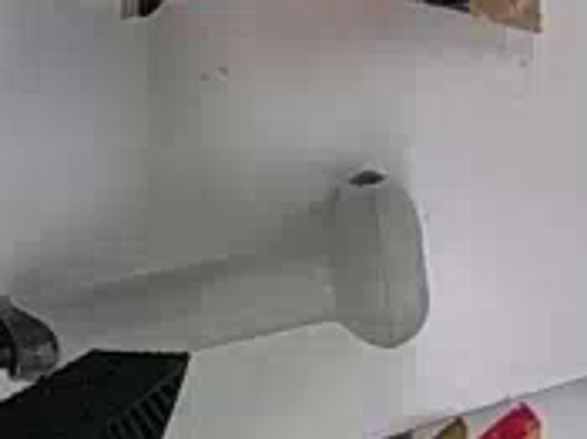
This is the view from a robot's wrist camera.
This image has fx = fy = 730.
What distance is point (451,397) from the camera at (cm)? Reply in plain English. The z-distance from the camera to point (451,397) is 36.5 centimeters.
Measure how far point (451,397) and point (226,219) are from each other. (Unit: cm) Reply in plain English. The distance from point (451,397) to point (226,219) is 14.8 centimeters.
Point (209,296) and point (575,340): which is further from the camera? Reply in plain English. Looking at point (209,296) and point (575,340), the one further back is point (575,340).
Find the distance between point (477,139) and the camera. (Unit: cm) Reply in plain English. The camera's distance to point (477,139) comes out to 36.2 centimeters.
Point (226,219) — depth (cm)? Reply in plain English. Point (226,219) lies at roughly 31.4 centimeters from the camera.
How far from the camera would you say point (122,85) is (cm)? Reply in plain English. Relative to the camera, point (122,85) sits at a depth of 29.3 centimeters.
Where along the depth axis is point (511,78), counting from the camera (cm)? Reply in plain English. Measured from the camera, point (511,78) is 36.8 centimeters away.
